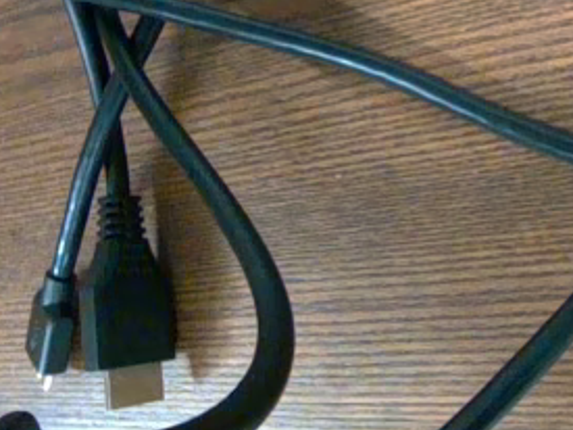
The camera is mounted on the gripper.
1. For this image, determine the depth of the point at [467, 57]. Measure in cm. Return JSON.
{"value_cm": 13.9}
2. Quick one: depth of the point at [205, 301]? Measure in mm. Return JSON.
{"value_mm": 176}
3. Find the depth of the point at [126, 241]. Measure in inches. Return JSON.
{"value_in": 6.9}
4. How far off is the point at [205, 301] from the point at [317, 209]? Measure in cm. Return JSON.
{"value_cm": 4.0}
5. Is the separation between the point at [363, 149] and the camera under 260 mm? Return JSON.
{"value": true}
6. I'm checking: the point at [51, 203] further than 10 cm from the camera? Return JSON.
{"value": true}
